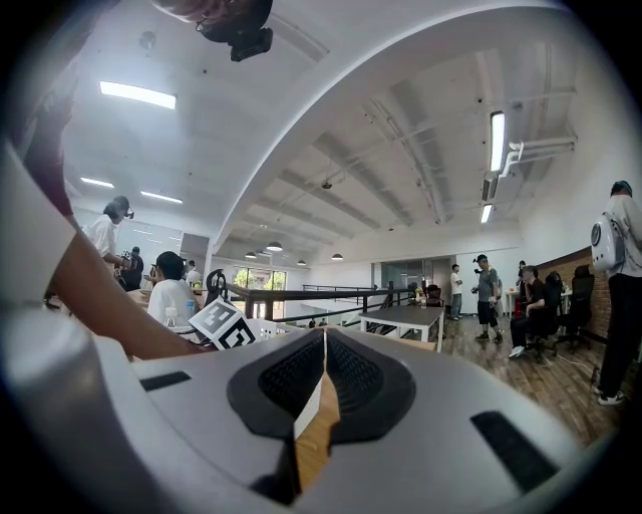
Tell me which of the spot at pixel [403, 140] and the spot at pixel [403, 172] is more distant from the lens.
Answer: spot at pixel [403, 172]
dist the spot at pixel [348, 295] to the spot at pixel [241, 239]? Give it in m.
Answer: 6.26
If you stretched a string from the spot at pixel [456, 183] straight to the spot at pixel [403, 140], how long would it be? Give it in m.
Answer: 2.10
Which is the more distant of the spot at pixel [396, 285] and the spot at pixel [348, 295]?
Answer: spot at pixel [396, 285]
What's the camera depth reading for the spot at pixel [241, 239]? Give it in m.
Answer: 6.34
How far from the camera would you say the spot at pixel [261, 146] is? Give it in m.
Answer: 2.51
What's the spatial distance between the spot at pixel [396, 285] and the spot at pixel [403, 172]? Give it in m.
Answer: 4.48
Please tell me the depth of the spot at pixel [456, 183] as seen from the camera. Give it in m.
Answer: 2.83
